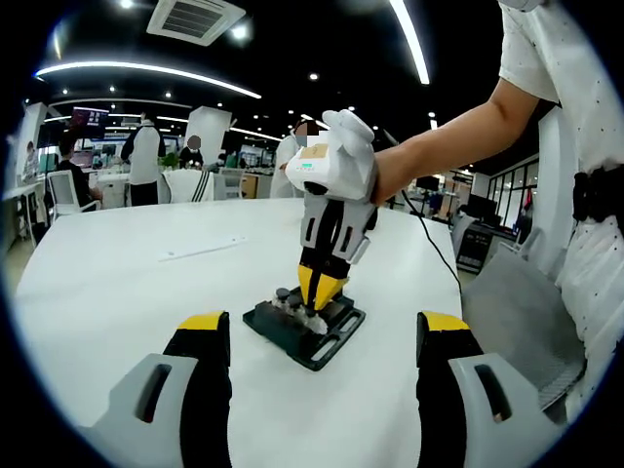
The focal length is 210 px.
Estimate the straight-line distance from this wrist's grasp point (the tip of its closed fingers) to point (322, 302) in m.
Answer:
0.110

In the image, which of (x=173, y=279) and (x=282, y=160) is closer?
(x=173, y=279)

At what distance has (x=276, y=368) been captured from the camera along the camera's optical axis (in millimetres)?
201

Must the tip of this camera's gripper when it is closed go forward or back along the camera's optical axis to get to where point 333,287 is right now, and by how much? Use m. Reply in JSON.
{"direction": "forward", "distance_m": 0.102}

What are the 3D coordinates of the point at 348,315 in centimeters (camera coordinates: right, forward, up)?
(4.8, 31.8, -14.7)

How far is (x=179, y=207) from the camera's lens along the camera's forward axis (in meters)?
0.832

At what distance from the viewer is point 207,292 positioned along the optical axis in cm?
31.4

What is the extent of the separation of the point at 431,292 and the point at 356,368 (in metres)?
0.311

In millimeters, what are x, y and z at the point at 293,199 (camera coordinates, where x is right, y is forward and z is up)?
(-200, 1591, 213)

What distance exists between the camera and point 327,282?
0.220 metres

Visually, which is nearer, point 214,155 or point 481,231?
point 481,231

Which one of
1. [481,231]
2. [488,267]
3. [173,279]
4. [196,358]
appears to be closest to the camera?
[196,358]

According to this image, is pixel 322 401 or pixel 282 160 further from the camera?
pixel 282 160

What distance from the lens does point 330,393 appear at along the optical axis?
6.86 inches

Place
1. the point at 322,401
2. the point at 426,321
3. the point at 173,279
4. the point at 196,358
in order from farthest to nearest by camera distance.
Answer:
the point at 173,279
the point at 322,401
the point at 426,321
the point at 196,358

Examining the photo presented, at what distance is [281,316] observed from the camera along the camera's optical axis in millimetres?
239

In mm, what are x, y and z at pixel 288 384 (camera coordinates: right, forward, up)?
(-35, 180, -177)

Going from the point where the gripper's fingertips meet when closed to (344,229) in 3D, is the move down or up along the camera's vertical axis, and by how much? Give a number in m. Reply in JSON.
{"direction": "up", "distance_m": 0.055}

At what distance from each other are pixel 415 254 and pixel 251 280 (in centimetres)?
58.1

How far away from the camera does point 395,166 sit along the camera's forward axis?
22.6cm

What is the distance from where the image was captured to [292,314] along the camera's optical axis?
0.244 meters

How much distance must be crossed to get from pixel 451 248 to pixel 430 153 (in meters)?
0.858

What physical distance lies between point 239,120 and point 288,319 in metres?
6.486

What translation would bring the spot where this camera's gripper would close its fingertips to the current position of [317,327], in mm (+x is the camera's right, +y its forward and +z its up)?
(-6, 119, -66)

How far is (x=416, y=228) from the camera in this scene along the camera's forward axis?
121.6cm

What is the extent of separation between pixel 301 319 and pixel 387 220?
1.166 m

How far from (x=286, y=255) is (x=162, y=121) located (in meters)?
6.861
